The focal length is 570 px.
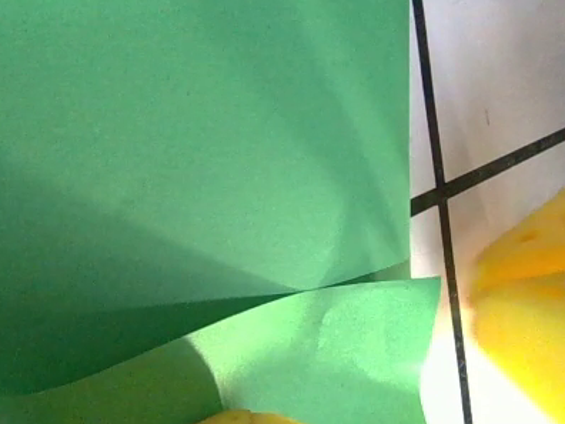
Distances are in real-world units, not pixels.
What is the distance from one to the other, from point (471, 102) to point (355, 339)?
0.225 ft

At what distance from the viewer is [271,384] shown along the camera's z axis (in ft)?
0.32

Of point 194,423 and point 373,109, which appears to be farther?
point 373,109

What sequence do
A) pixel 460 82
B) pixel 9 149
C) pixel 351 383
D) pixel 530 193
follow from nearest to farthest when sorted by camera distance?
pixel 9 149 < pixel 351 383 < pixel 460 82 < pixel 530 193

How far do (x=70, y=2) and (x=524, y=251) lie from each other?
0.11 m

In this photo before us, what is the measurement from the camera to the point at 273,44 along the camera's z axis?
9.7cm

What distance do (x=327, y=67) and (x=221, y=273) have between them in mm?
44

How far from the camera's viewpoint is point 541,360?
11.4 centimetres

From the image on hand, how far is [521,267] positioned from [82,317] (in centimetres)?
9.9

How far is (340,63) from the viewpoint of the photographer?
109mm

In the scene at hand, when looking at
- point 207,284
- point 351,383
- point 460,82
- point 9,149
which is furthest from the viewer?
point 460,82

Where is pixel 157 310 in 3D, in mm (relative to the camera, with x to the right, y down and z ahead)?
(-18, 15, 82)

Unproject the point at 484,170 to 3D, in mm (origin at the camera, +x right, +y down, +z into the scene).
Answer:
(51, -10, 148)

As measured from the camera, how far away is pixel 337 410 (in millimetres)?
108

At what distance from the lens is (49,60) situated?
71 mm

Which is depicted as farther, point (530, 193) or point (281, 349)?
point (530, 193)

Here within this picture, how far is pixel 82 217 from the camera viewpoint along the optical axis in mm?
74

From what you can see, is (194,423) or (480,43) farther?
(480,43)

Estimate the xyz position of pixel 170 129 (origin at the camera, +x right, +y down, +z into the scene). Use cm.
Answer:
(-1.7, -1.2, 8.3)

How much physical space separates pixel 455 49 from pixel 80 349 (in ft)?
0.36

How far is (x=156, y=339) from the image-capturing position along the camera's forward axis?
0.08 meters

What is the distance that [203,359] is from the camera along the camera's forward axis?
87mm
